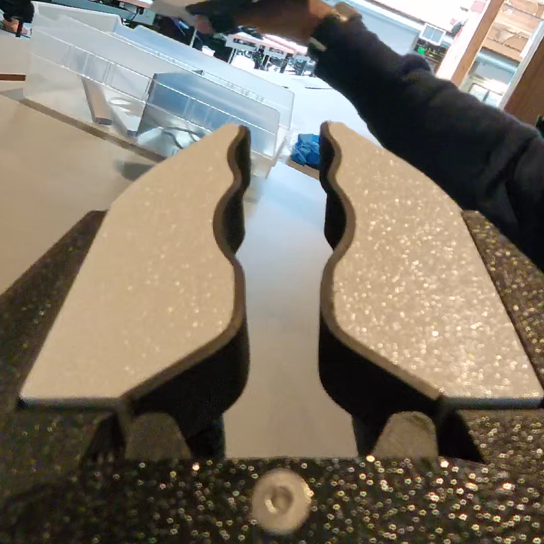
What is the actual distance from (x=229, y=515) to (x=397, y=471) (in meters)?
0.018

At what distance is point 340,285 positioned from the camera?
0.080 m

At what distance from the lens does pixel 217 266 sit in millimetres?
83

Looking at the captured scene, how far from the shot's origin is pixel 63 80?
0.500 m

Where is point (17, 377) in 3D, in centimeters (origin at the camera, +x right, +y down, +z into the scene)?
(-3.3, 1.3, 7.0)

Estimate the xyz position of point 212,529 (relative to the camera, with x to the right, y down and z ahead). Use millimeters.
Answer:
(-6, 24, 53)

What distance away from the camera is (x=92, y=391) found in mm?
68

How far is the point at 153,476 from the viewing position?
5.7 cm

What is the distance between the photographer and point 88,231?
8.9 cm

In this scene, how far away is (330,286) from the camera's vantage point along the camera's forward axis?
0.080m

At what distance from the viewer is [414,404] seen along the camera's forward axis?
68 mm

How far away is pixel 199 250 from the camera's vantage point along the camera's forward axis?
0.086 metres

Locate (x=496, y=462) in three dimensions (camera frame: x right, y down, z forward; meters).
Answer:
(0.026, 0.021, 0.061)
